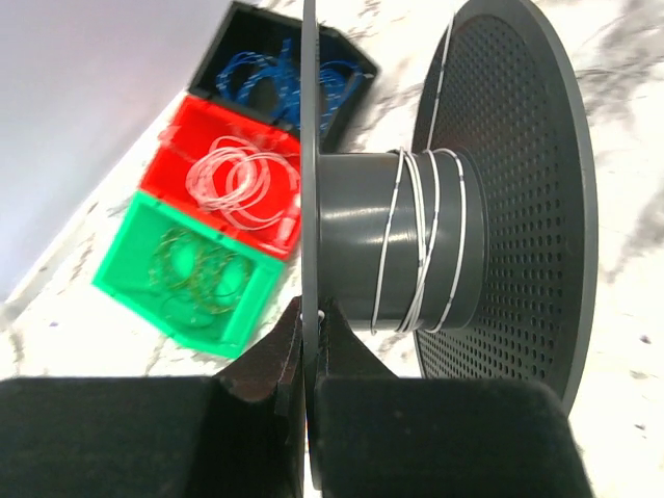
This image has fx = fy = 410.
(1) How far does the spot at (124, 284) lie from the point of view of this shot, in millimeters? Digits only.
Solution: 473
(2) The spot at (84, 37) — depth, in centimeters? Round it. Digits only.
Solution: 44
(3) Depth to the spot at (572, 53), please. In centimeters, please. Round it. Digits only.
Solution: 43
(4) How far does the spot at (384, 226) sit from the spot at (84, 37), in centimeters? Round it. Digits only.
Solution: 46
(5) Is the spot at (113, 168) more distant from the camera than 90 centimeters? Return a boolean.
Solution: False
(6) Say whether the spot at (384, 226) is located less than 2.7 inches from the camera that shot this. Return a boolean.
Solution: False
